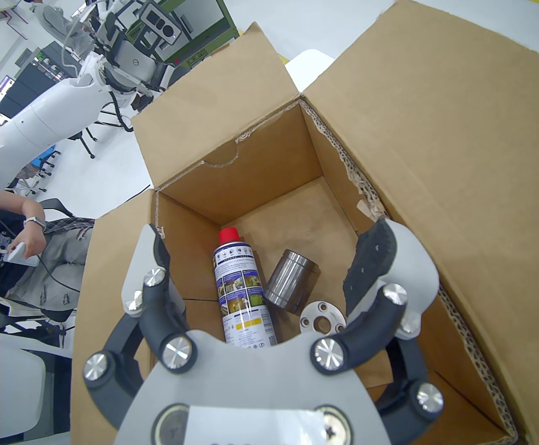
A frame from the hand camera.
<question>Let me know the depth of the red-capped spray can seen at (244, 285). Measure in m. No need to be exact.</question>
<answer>0.27</answer>
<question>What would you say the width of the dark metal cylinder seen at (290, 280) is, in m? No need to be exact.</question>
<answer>0.06</answer>
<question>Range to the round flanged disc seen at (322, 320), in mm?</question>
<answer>253</answer>
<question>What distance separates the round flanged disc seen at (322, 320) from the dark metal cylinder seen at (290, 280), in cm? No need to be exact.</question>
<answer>7</answer>
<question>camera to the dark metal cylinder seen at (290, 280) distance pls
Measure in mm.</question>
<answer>258</answer>
